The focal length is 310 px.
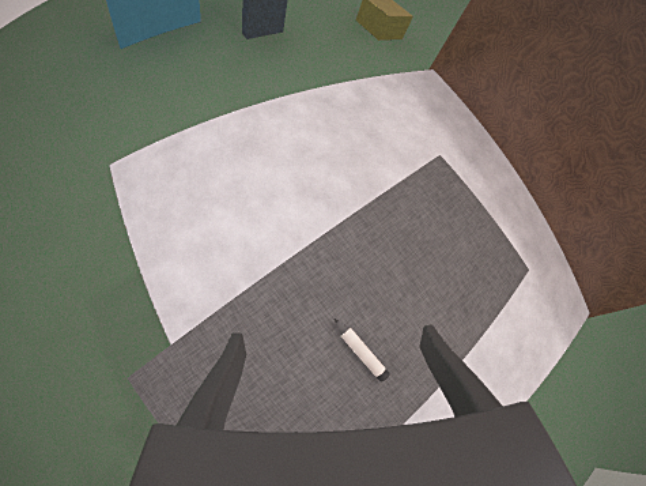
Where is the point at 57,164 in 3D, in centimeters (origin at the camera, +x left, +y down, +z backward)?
(138.8, -45.0, -116.4)

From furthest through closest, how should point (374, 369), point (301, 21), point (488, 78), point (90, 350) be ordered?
point (301, 21)
point (90, 350)
point (488, 78)
point (374, 369)

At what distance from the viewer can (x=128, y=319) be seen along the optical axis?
1018 mm

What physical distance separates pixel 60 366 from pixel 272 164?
124.5 cm

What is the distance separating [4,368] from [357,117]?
1.735 meters

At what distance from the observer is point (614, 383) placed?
1.379 m

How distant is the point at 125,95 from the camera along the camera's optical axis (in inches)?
54.25

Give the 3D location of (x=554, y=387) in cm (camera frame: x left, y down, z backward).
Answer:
(-133.1, 79.0, -127.0)

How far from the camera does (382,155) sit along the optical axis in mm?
547

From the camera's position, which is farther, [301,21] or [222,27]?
[301,21]

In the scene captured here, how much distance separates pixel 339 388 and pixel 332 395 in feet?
0.044

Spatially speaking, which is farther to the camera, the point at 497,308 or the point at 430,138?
the point at 430,138

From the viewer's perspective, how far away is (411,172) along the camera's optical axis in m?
0.548

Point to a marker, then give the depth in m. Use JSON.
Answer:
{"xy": [362, 351], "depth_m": 0.399}

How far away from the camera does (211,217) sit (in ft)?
1.454

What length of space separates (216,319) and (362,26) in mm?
2447

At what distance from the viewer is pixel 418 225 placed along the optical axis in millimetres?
508

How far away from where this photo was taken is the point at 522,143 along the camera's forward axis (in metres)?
0.577
